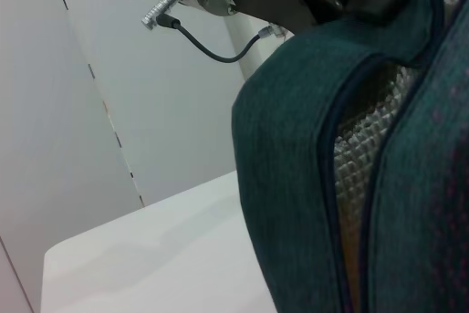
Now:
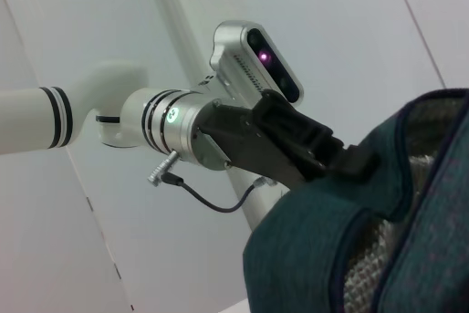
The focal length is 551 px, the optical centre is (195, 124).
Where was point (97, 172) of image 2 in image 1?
[99, 40]
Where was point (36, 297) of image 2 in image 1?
[37, 159]
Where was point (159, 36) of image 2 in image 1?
out of view
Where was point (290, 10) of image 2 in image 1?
out of view
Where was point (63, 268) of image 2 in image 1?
[64, 133]
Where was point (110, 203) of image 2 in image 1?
[112, 72]
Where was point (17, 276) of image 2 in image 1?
[19, 137]
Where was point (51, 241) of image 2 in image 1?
[52, 106]
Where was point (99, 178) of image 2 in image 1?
[101, 45]
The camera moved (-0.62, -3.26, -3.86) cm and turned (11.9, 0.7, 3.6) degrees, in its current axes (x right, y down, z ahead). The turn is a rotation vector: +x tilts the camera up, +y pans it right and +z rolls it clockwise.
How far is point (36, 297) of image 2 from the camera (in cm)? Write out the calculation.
Match in image 1: (37, 159)
Lens distortion: small
Without the rotation = (37, 159) rotated by (-11.9, -0.7, -3.6) degrees = (30, 288)
Disparity in y = 288 - 297 = -9 px, too small to triangulate
Estimated depth ≈ 142.6 cm
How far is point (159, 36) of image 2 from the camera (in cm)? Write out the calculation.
Match in image 1: out of view, so can't triangulate
Estimated depth ≈ 141.3 cm
